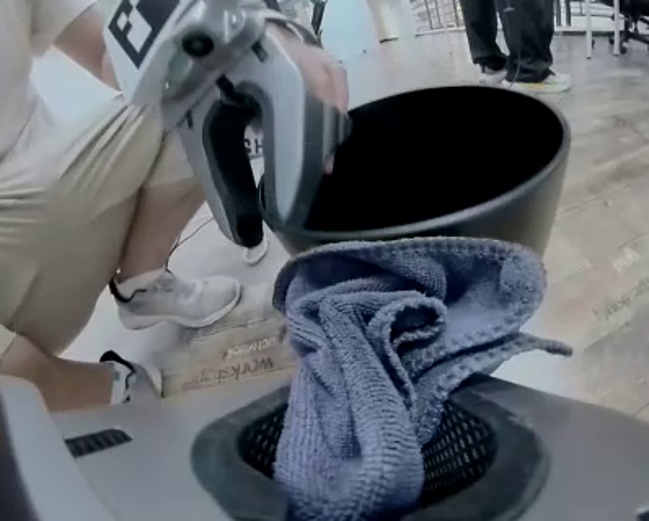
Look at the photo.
<question>The crumpled blue-grey cloth at (384, 335) vs the point at (578, 204): is the first one nearer the camera? (yes/no)</question>
<answer>yes</answer>
<question>How do the point at (160, 138) and the point at (232, 208) compare, which is closer to the camera? Tell me briefly.</question>
<answer>Should be the point at (232, 208).</answer>
<question>How far away from the viewer does the point at (152, 245) sit in centimeters? No need to be exact. Tell me briefly.</question>
<answer>Depth: 43 cm.</answer>
<question>Where along the depth axis is the point at (527, 368), counting from the camera in centimeters? No need to be exact. Tell me briefly.</question>
<answer>It's roughly 22 cm from the lens.</answer>
<question>Say which is nearer to the lens: the point at (302, 75) or the point at (538, 368). Tell me briefly.</question>
<answer>The point at (302, 75), I think.</answer>
<question>Estimate the true distance between the point at (152, 245) and the crumpled blue-grey cloth at (384, 335). [centimeters] No need to be exact. Tell me briefly.</question>
<answer>They're about 49 cm apart.</answer>
